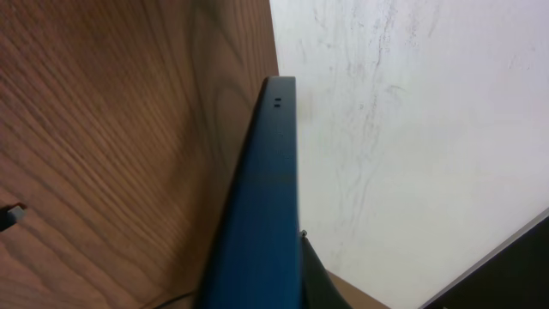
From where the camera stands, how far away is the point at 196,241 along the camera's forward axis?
398mm

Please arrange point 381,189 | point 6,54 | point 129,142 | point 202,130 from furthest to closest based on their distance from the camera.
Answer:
point 381,189
point 202,130
point 129,142
point 6,54

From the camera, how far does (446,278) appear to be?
556mm

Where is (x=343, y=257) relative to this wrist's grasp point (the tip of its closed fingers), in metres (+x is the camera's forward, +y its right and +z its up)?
(0.676, 0.186, -0.252)

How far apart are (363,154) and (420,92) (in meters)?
0.14

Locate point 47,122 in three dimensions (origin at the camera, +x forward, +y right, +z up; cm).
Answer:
(19.0, -15.8, 2.2)

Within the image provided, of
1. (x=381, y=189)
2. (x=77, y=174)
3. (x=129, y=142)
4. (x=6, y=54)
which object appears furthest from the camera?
(x=381, y=189)

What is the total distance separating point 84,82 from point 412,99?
0.30 metres

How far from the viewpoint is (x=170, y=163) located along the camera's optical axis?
0.30m

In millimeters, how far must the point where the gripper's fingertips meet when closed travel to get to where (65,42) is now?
195

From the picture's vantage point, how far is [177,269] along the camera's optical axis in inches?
15.24

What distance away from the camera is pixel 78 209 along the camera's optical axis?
0.23m

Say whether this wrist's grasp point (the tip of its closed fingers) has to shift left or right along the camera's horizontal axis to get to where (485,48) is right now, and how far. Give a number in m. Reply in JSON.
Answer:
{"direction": "right", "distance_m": 0.174}

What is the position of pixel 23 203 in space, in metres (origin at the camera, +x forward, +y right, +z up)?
(0.198, -0.182, -0.035)

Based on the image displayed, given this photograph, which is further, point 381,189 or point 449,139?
point 381,189

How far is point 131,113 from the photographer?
0.787ft

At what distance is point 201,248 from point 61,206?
0.746 feet

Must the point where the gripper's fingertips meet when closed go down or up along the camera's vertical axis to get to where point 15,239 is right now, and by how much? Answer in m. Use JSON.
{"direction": "down", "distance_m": 0.029}

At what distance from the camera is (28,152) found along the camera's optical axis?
0.19 metres

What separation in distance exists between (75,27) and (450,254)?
60.0 centimetres

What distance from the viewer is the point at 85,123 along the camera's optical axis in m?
0.21

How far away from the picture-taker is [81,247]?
24.9cm

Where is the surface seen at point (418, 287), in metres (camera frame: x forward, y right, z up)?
(0.652, 0.334, -0.312)

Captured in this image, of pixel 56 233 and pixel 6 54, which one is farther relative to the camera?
pixel 56 233

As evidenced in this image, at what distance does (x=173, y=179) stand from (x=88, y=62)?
0.15 meters

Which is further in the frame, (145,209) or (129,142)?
(145,209)

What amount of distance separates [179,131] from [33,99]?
0.13m
